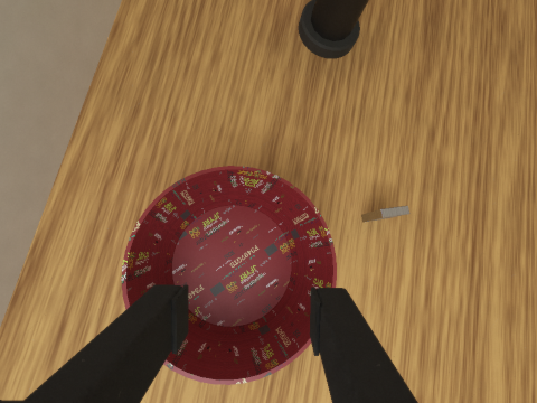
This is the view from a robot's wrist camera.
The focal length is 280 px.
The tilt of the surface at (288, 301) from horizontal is 73 deg.
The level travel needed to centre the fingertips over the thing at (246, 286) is 1.1 cm.
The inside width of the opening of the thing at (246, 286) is 17.7 cm.
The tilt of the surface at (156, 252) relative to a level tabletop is 77 deg.
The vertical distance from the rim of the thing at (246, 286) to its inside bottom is 9.5 cm.
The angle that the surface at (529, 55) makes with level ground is 0 deg.
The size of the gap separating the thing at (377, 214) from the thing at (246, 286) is 9.2 cm.
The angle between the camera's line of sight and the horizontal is 77 deg.
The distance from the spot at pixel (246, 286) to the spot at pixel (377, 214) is 17.9 cm.
